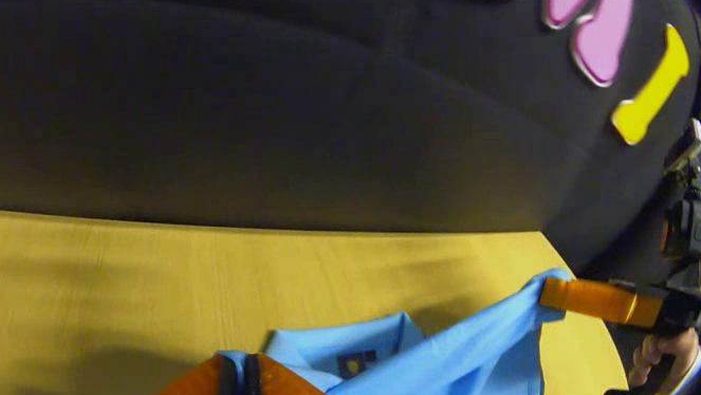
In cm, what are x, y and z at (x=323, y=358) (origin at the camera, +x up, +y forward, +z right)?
(-15.4, 26.3, -1.5)

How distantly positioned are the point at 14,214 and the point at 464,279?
0.555m

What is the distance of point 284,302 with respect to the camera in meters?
0.301

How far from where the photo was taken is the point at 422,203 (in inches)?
14.98

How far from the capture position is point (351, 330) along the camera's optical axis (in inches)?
11.60

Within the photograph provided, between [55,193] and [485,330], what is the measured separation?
1.195 ft

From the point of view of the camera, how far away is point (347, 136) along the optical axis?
241 mm

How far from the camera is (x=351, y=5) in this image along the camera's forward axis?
0.501 feet

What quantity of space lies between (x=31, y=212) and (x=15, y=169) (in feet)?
0.281

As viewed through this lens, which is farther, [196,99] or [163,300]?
[163,300]

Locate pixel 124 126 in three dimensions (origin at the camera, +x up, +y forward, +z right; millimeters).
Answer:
(52, 174, -136)

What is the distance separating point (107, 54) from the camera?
127 mm

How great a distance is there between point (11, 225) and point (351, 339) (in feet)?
1.196

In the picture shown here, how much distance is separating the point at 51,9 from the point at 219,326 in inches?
11.14

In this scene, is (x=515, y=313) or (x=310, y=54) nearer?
(x=310, y=54)

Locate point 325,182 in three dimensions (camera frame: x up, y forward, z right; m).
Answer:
(0.014, 0.289, -0.021)

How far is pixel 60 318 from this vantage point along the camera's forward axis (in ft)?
0.602

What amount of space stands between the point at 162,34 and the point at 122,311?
0.240 meters

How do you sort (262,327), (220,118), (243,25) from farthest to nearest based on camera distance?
(262,327) → (220,118) → (243,25)

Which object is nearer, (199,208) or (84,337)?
(84,337)

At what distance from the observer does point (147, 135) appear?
18.6 cm

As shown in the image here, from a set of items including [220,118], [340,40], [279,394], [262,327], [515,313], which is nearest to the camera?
[279,394]

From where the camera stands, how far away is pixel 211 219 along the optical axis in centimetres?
30.6
